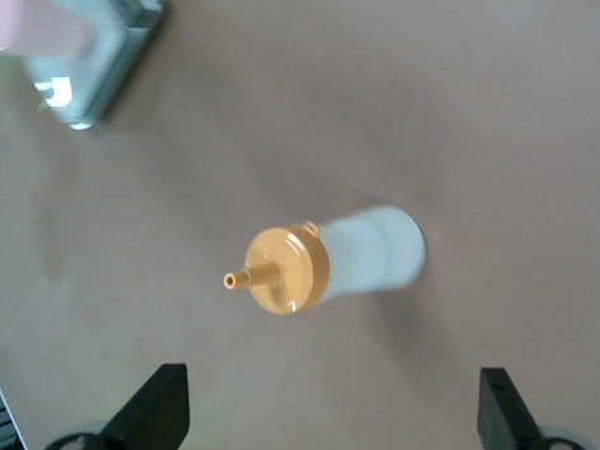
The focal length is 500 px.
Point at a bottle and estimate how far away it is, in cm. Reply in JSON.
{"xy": [369, 251], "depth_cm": 35.0}
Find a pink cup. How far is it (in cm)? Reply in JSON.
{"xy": [14, 21], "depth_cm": 51.1}
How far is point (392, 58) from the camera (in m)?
0.438
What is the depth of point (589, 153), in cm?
36.3
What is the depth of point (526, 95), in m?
0.384
